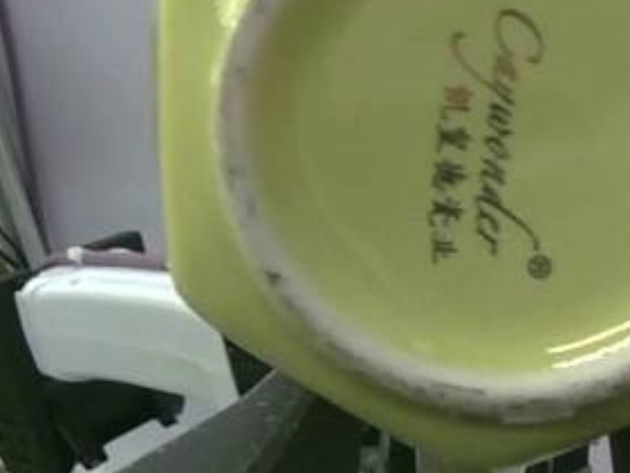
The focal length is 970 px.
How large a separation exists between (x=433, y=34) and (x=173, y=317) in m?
0.371

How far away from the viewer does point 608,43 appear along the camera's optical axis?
2.97 inches

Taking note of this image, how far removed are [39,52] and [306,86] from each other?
0.756m

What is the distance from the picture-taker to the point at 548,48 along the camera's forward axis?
0.076 m

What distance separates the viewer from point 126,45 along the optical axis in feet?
2.543

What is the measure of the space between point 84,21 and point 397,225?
738 mm

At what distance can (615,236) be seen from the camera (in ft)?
0.260

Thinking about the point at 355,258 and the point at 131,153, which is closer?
the point at 355,258

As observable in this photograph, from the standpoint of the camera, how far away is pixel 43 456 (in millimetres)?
542

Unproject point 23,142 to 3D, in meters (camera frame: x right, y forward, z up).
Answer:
(-0.223, 0.812, 0.074)

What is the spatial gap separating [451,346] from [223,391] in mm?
348

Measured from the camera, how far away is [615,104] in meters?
0.077

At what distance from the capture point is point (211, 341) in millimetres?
415

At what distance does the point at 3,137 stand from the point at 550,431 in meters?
0.761

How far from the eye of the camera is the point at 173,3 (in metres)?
0.081

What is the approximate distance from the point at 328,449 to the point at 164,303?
13.10 inches

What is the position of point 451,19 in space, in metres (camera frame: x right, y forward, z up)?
(0.011, 0.076, 0.017)

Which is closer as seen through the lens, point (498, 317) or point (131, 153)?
point (498, 317)

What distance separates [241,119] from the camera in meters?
0.077

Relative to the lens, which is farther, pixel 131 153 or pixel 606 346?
pixel 131 153

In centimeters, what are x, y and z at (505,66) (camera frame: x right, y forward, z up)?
(1.5, 7.7, 1.4)
